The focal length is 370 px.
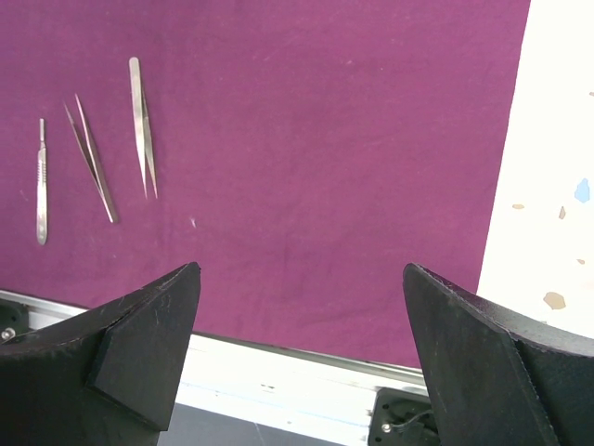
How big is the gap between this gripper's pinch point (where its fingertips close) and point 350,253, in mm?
203

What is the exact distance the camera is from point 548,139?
0.988ft

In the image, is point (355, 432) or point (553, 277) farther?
point (355, 432)

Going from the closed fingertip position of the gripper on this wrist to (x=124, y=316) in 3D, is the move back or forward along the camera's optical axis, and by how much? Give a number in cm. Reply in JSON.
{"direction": "back", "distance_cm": 6.0}

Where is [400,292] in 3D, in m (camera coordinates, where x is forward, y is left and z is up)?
(0.346, -0.091, -0.060)

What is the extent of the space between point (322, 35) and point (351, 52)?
0.029m

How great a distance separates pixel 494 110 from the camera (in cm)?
30.2

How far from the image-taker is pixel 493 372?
3.09 inches

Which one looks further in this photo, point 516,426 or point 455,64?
point 455,64

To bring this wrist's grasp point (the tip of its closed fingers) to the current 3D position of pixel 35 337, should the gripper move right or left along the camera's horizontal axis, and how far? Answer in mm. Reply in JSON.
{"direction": "left", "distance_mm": 54}

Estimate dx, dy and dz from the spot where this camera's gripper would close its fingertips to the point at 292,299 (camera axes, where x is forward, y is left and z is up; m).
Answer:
(0.217, 0.010, -0.053)

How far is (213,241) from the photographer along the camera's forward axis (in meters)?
0.368

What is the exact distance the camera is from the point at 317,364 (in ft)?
1.242

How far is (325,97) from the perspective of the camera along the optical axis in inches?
12.64

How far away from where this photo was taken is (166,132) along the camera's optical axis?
35.1 cm

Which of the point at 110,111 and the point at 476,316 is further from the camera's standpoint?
the point at 110,111

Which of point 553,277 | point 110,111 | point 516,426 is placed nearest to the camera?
point 516,426

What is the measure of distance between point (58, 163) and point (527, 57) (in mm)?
452

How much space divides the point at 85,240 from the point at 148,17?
0.235m

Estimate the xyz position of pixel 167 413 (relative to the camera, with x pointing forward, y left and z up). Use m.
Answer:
(0.114, 0.043, -0.058)

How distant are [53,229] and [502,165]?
0.457 metres

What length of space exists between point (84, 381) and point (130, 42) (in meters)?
0.358

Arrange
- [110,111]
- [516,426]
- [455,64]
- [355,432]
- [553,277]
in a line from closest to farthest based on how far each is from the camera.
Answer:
[516,426] < [455,64] < [553,277] < [110,111] < [355,432]

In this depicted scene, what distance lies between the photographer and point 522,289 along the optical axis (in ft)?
1.082

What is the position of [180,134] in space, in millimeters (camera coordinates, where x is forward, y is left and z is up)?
(350, 119, 91)

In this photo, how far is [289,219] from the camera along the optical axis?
35.0 centimetres

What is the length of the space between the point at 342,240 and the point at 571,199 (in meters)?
0.198
